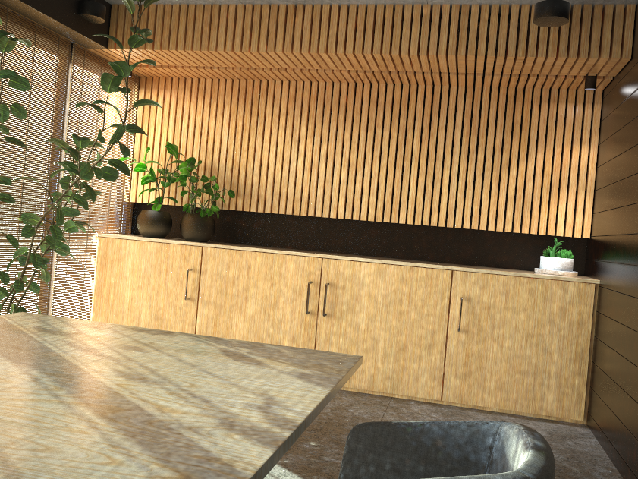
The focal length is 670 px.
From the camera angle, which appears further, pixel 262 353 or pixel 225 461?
pixel 262 353

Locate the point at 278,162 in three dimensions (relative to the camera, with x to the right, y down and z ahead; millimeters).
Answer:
(-432, -822, 7194)

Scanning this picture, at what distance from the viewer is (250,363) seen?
272cm

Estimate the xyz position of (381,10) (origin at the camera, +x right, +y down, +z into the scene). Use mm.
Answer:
(538, -1987, 5831)

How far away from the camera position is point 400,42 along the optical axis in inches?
230

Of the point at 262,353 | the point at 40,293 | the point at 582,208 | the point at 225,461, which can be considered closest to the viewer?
the point at 225,461

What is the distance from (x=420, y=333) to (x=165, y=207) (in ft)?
10.8

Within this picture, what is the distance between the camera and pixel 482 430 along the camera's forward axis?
87.4 inches

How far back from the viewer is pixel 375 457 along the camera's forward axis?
232 cm

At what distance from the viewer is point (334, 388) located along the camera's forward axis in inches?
96.6

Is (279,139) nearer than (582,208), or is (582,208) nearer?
(582,208)

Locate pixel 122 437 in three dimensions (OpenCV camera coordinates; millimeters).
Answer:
(-491, 494, 1671)

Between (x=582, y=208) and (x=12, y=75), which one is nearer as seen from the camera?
(x=12, y=75)

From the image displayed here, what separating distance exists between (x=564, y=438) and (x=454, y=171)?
8.88ft

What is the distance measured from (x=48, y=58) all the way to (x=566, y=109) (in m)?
4.96

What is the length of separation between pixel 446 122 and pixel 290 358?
470cm

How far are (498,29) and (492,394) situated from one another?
3222 millimetres

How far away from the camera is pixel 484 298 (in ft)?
20.2

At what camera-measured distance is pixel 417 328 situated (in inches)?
247

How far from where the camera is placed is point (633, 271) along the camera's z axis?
4.82m

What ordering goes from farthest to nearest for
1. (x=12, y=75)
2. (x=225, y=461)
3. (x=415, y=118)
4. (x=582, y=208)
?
(x=415, y=118) > (x=582, y=208) > (x=12, y=75) > (x=225, y=461)

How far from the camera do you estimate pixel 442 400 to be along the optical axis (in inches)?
245

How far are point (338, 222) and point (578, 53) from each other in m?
2.88
